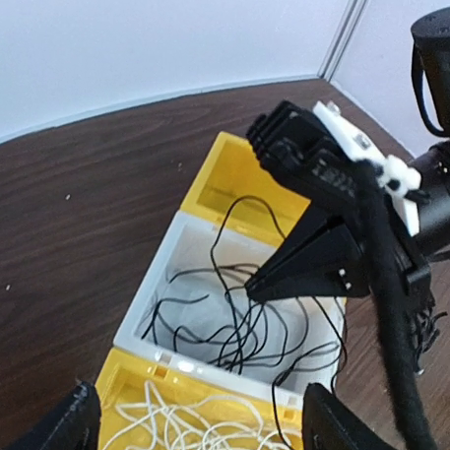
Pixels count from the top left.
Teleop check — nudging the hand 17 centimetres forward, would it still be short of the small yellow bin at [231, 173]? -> Yes.
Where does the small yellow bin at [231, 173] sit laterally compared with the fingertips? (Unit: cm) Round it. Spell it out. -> Right three centimetres.
